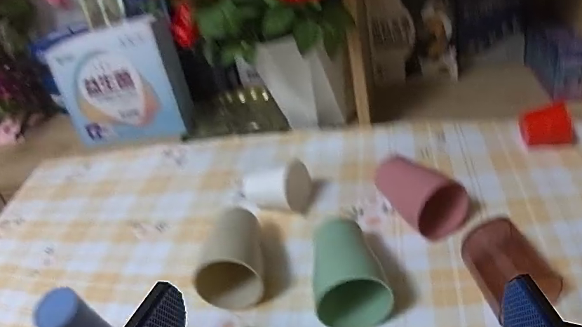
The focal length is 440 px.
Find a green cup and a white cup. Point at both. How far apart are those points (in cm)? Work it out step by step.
Green cup: pixel (352, 263), depth ≈ 37.6 cm
White cup: pixel (282, 187), depth ≈ 50.6 cm
Offset in the image plane ≈ 10.1 cm
Depth offset = 50.6 - 37.6 = 13.0 cm
Total distance = √(offset in the image plane² + depth offset²) = √(10.1² + 13.0²) = 16.5 cm
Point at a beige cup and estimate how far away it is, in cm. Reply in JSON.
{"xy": [224, 285], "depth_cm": 44.8}
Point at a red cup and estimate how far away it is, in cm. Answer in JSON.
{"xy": [550, 123], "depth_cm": 56.0}
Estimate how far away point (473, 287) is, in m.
0.417
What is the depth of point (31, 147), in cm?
92.1
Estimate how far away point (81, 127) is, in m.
0.822
